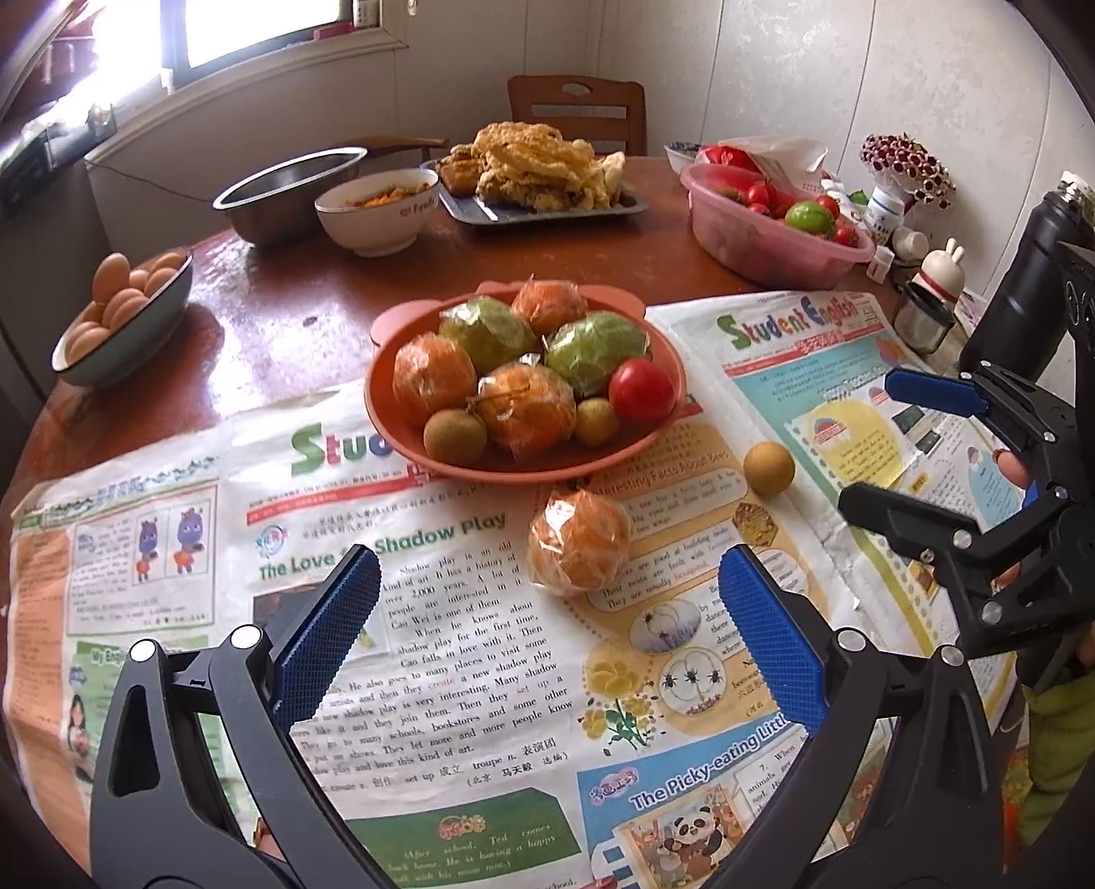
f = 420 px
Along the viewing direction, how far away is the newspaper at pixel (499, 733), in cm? approximately 12.0 cm
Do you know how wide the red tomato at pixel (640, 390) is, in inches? approximately 1.2 in
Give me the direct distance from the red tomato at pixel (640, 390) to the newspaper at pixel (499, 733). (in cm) approximately 14.7 cm
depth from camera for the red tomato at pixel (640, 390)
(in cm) approximately 17.6 cm
